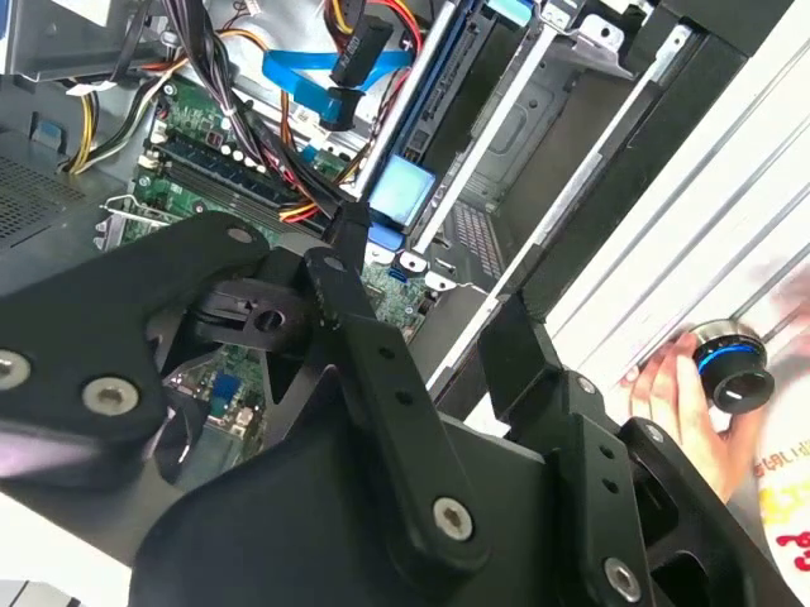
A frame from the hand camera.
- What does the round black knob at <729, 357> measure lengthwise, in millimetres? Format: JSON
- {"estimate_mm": 74}
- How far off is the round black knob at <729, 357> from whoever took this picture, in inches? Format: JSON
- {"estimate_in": 15.6}
